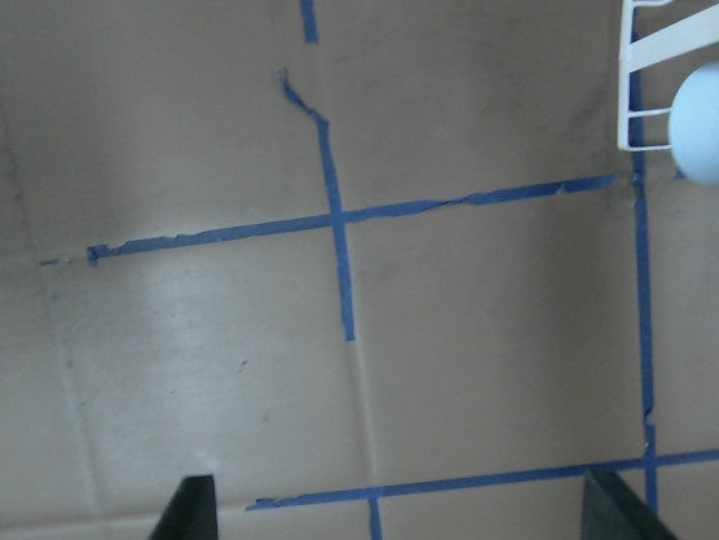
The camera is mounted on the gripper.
**Work out how far pixel (x=476, y=235) is from the camera's viewpoint. Report lengths in inches. Digits only.**
18.9

**the depth at pixel (x=432, y=161)? Report lengths in inches. Digits only.**
18.5

**30 inches: is pixel (x=479, y=280) farther than that from the camera? (yes/no)**
no

**How much distance separates the camera from pixel (x=317, y=202)? Report lengths in inches. Digits only.**
18.8

**Give the depth of pixel (x=605, y=13) relative to the camera. Report lengths in inches. Digits only.**
17.6

